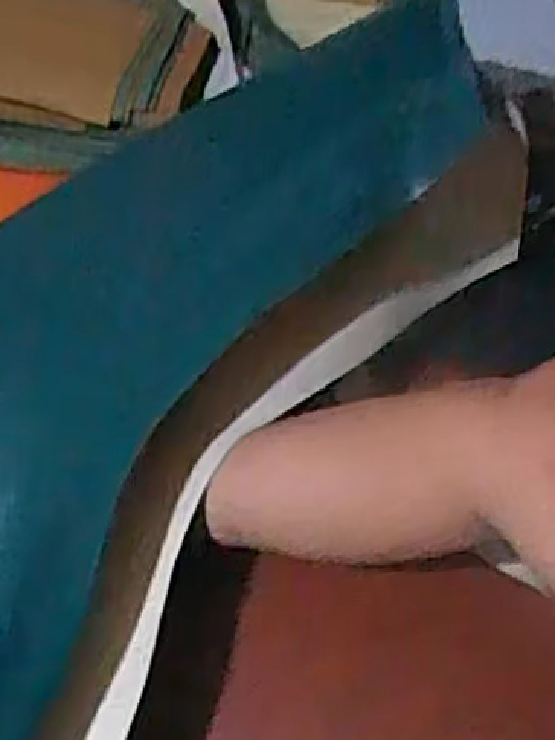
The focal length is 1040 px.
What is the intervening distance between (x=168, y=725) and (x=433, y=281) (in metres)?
0.498

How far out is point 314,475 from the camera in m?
0.683

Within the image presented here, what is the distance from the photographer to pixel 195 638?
3.300 ft

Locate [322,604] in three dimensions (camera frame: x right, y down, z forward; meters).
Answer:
(0.033, 0.176, 0.761)

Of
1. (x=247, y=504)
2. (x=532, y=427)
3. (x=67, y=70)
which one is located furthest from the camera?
(x=67, y=70)

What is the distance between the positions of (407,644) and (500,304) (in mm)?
313

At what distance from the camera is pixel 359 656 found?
2.470 feet

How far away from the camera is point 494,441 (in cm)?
63.7

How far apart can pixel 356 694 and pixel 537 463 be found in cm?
24.0

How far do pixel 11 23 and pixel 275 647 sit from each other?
73.3 centimetres

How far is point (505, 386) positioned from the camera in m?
0.663

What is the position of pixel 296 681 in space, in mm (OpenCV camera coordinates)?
(14, 230, 747)

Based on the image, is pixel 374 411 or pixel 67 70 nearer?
pixel 374 411

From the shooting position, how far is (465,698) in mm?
736

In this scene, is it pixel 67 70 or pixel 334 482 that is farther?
pixel 67 70

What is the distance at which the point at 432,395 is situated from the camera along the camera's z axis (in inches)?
26.48

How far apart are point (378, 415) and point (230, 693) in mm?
236

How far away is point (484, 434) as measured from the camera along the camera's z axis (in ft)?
2.106

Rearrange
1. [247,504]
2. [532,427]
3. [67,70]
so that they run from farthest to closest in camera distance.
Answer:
1. [67,70]
2. [247,504]
3. [532,427]

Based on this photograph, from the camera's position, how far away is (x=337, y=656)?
75.3 centimetres

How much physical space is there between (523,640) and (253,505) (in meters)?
0.235

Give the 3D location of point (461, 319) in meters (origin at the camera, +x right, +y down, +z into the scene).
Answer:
(0.156, -0.042, 0.884)

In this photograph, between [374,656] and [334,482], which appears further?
[374,656]
